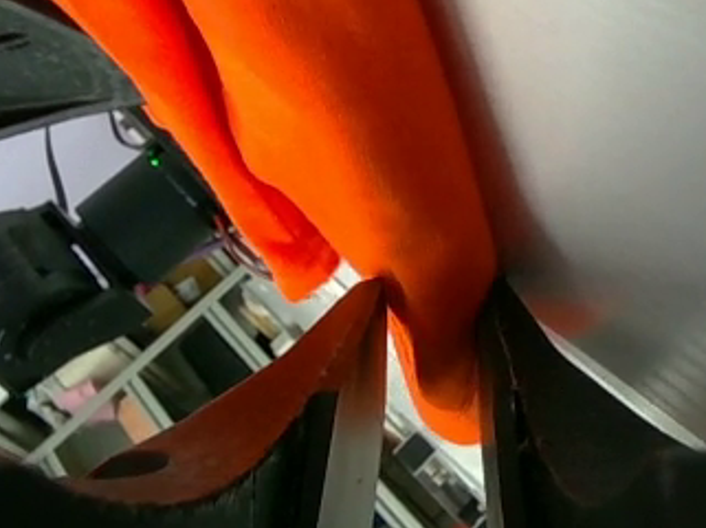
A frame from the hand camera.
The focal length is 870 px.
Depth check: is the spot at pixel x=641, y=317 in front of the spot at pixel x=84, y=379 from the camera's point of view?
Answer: yes
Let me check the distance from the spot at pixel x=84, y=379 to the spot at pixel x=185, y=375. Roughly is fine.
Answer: 34cm
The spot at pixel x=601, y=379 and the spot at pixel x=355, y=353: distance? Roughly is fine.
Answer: 5cm
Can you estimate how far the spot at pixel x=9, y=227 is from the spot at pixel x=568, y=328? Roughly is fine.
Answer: 40cm
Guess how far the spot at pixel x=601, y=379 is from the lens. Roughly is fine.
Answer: 14cm
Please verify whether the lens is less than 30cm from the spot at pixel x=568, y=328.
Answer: yes
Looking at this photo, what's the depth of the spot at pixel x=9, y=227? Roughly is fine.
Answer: 48cm
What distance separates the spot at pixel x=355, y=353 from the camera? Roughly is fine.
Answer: 11cm
